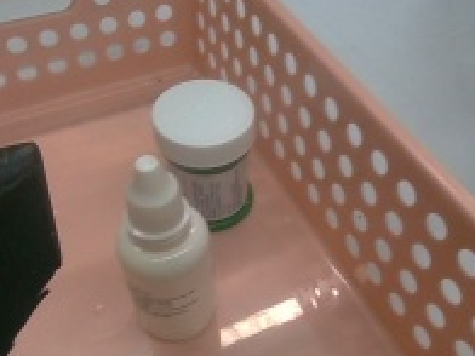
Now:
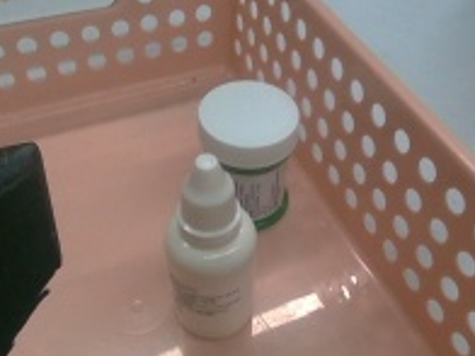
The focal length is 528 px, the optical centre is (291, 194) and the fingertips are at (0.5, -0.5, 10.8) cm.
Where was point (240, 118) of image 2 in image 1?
[194, 118]
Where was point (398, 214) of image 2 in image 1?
[356, 208]
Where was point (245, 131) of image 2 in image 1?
[199, 131]
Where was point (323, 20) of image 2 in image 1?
[275, 15]
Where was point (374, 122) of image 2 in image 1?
[328, 116]
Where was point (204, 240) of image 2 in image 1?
[152, 243]
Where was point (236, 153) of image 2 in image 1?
[191, 153]
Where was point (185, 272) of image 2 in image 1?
[137, 275]
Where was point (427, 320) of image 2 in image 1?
[390, 314]
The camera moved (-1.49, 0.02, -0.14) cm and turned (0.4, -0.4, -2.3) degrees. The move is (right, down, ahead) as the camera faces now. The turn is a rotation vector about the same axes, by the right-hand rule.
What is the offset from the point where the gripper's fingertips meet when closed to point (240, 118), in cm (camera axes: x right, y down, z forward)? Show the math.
Match in image 1: (194, 118)
Lens distortion: small
With the camera's turn undone = (194, 118) rotated by (-0.4, 0.4, 2.3) degrees = (201, 118)
Shift in x = 201 - 240 = -39 px
Pixels from centre = 201 - 291 = -90 px
Depth = (focal length · move right - pixels from centre · move ahead) / shift = (528 · (-1.49) - (-90) · (-0.14)) / (-39) = (-786.72 - 12.6) / (-39) = -799.32 / (-39) = 20.5 cm
Right of the camera = (x - centre x) · depth / focal length = (240 - 291) · 20.5 / 528 = -2.0 cm
Down from the camera = (y - centre y) · depth / focal length = (118 - 194) · 20.5 / 528 = -3.0 cm
From the fingertips = (right, down, depth) - fingertips = (-2.0, -3.0, 20.5) - (0.5, -0.5, 10.8) = (-2.5, -2.5, 9.7) cm
Between the fingers? no
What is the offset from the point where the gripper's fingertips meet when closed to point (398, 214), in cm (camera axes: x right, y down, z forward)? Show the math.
Match in image 1: (356, 208)
Lens distortion: small
With the camera's turn undone = (356, 208) rotated by (-0.4, 0.4, 2.3) degrees = (359, 214)
Shift in x = 359 - 398 = -39 px
Pixels from centre = 359 - 291 = 68 px
Depth = (focal length · move right - pixels from centre · move ahead) / shift = (528 · (-1.49) - 68 · (-0.14)) / (-39) = (-786.72 - (-9.52)) / (-39) = -777.2 / (-39) = 19.9 cm
Right of the camera = (x - centre x) · depth / focal length = (398 - 291) · 19.9 / 528 = 4.0 cm
Down from the camera = (y - centre y) · depth / focal length = (214 - 194) · 19.9 / 528 = 0.8 cm
From the fingertips = (right, down, depth) - fingertips = (4.0, 0.8, 19.9) - (0.5, -0.5, 10.8) = (3.5, 1.3, 9.1) cm
Between the fingers? no
